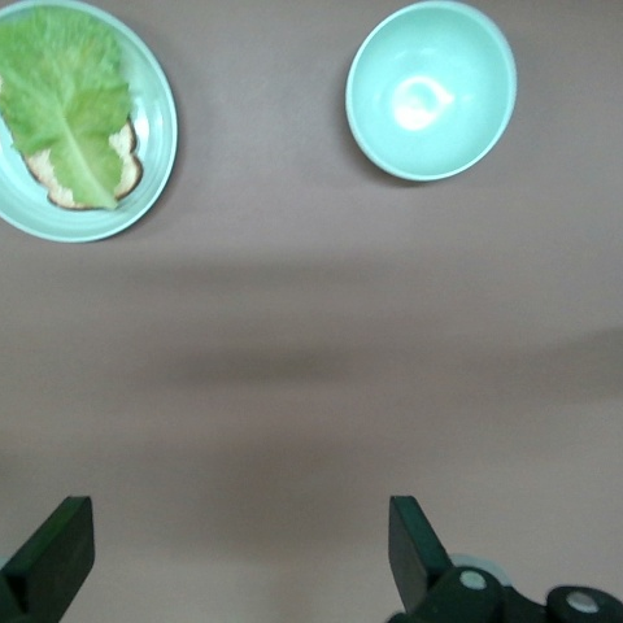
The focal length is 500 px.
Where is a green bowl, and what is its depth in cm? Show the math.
Position in the image: (432, 83)
Opposite edges: (347, 90), (515, 90)
Apparent span = 515 - 347 = 168 px
Actual span ≈ 13.4 cm
Distance from the camera = focal length · actual span / apparent span = 500 · 13.4 / 168 = 39.9 cm
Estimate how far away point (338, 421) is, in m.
0.533
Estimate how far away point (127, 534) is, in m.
0.571
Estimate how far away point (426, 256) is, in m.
0.488
